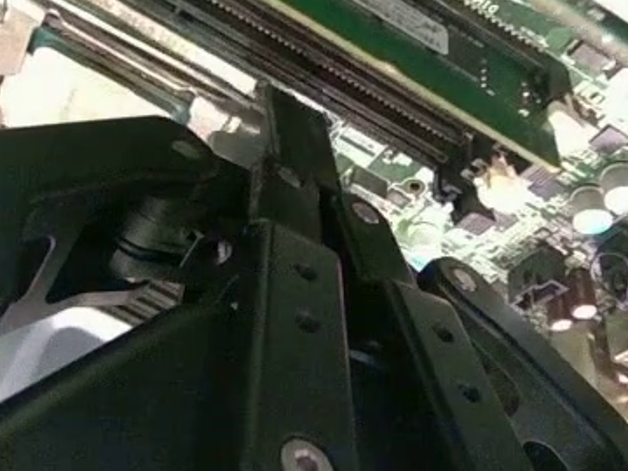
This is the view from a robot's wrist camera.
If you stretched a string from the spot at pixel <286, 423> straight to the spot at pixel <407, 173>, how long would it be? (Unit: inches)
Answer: Around 4.6 in.
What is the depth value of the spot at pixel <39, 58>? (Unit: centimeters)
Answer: Its depth is about 15.9 cm.
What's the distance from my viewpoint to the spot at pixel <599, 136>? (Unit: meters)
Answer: 0.161 m from the camera.
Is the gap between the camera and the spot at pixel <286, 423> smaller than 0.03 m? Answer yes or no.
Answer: no
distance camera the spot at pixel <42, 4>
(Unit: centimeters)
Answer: Roughly 14.9 cm from the viewpoint.
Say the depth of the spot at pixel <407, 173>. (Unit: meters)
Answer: Close to 0.179 m.
